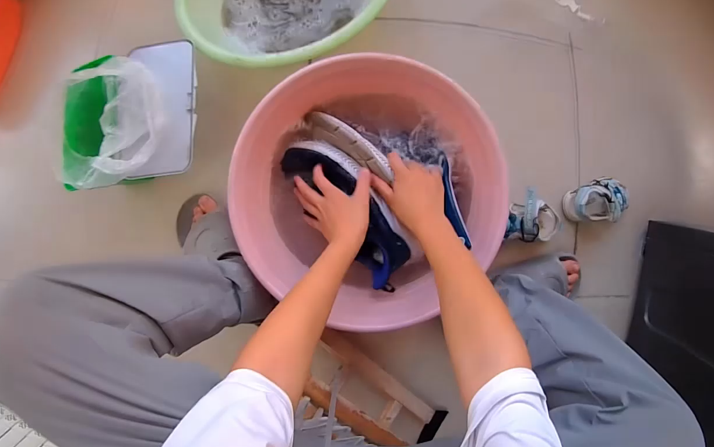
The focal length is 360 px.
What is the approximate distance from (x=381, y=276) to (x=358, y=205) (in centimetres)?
11.5

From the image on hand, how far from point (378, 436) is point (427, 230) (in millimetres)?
281

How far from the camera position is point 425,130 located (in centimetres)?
52.8

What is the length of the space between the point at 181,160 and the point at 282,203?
0.18 m

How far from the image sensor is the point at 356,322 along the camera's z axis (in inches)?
19.45

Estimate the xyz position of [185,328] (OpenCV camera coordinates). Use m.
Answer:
(-0.201, 0.118, 0.371)

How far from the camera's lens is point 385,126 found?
0.55 meters

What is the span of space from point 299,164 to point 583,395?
1.588 feet

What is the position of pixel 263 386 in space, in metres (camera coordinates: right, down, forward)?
(-0.075, 0.127, 0.255)

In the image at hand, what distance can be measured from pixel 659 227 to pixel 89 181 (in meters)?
1.04

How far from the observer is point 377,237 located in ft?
1.69

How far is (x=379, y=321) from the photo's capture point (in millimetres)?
490

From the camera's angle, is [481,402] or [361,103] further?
[361,103]

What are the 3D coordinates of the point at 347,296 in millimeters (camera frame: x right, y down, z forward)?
(-15, 109, 527)

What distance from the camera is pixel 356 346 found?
1.931ft

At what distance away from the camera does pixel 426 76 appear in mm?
445

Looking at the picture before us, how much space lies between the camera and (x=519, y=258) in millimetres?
566

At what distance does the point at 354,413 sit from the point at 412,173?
1.102 ft

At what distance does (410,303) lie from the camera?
0.50 meters
